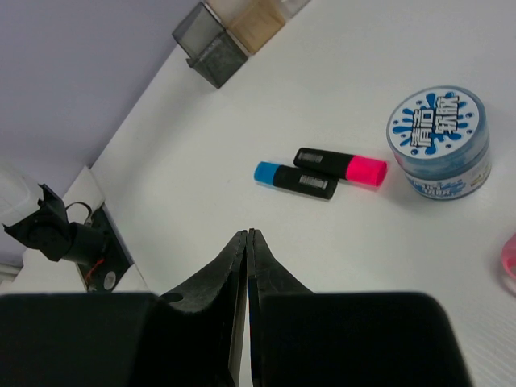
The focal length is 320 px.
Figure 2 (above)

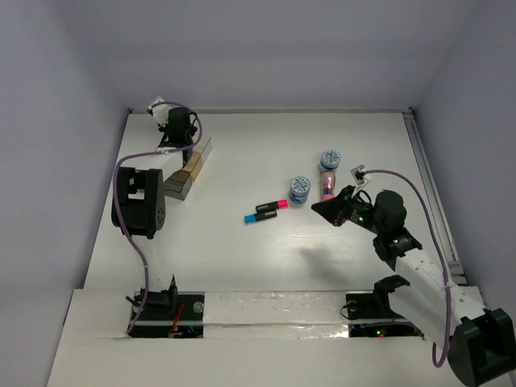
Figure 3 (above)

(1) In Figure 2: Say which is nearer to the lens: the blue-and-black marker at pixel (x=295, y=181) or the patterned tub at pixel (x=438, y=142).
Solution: The patterned tub.
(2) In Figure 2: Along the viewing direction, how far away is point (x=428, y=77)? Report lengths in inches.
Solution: 12.4 in.
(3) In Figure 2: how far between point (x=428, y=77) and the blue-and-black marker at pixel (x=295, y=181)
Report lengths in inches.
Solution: 6.6 in.
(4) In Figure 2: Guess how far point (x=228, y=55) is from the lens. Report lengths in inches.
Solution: 19.9 in.
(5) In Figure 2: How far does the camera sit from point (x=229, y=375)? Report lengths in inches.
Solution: 2.7 in.
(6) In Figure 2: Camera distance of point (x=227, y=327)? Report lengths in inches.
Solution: 2.5 in.
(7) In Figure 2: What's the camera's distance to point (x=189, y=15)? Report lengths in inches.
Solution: 21.8 in.
